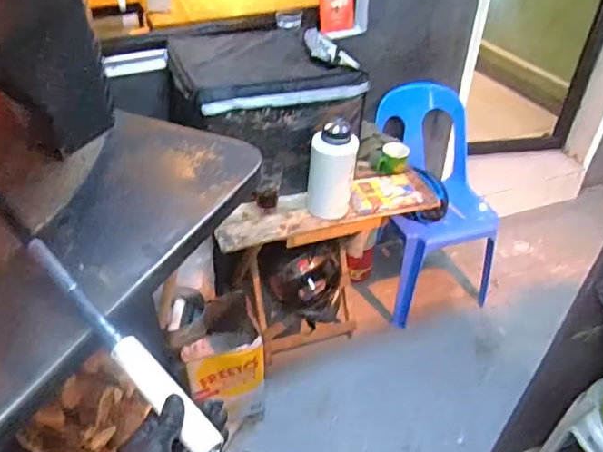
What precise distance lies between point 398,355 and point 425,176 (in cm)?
67.6

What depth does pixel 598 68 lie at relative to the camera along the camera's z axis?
2.514 meters

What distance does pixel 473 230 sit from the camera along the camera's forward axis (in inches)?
77.26

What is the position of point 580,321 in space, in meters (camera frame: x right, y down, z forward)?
(0.631, 0.220, 1.219)

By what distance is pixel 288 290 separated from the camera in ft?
6.048

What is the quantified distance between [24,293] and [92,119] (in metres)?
0.326

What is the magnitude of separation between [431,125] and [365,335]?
0.889 meters

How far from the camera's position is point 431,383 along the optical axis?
6.244ft

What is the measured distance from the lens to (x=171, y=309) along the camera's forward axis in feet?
4.859

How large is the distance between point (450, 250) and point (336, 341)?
0.760 meters

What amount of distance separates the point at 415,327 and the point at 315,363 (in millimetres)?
411

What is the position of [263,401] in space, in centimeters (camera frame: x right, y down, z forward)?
(-13.7, 61.9, 181.1)

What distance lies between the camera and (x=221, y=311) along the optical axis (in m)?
1.778

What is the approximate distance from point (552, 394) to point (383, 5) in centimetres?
132.1

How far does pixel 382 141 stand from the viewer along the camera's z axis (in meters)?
1.716

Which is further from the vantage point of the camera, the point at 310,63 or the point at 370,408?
the point at 370,408

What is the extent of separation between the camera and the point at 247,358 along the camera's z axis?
1516 millimetres

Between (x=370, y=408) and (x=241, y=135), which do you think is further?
(x=370, y=408)

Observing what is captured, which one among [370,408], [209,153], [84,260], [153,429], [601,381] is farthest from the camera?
[370,408]

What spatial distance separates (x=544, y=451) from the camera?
151.5 centimetres

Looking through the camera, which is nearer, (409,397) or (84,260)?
(84,260)

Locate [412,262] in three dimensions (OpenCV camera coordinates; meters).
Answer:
(0.402, 0.138, 1.946)

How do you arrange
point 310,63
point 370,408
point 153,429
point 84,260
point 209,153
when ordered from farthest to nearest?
point 370,408 > point 310,63 > point 209,153 > point 84,260 > point 153,429
